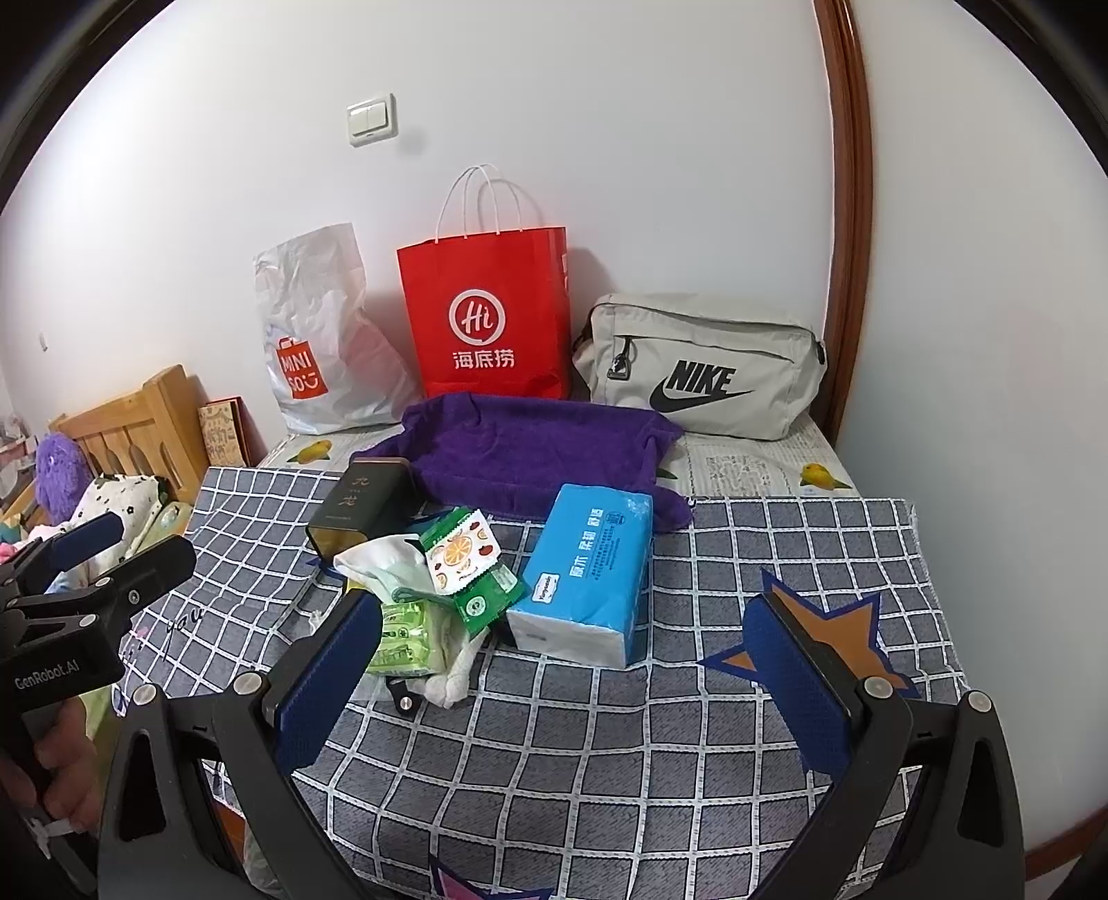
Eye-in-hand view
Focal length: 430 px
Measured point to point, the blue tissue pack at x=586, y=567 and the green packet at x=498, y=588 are 69 millimetres apart.
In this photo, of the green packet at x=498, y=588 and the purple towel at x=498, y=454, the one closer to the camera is the green packet.
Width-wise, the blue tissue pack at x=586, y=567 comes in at 89 millimetres.
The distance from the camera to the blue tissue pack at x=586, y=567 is 318 millimetres.
